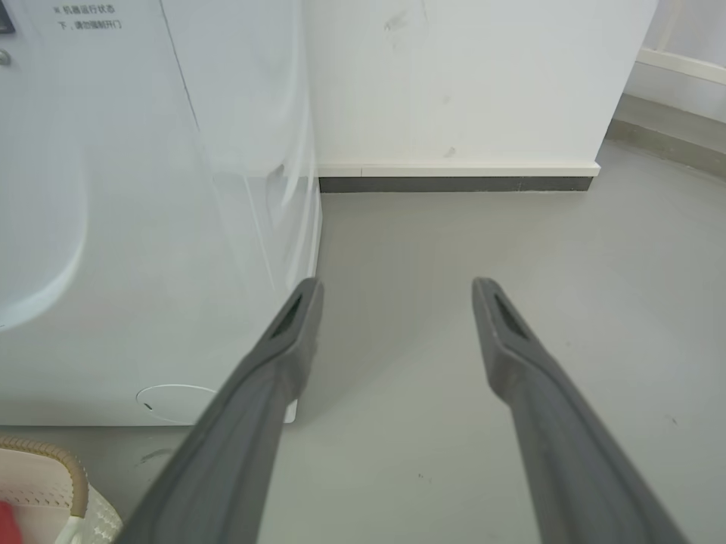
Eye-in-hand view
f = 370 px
the spot at x=84, y=459 or the white wall seen at x=454, y=84 in front: The spot at x=84, y=459
the spot at x=465, y=440 camera distance: 500 millimeters
farther-by the spot at x=562, y=48 vs the spot at x=457, y=461: 228 millimeters
the spot at x=65, y=444 depth value: 505 millimeters
the spot at x=388, y=429 depth from viewpoint: 515 millimeters
the spot at x=59, y=425 observed depth: 489 millimeters
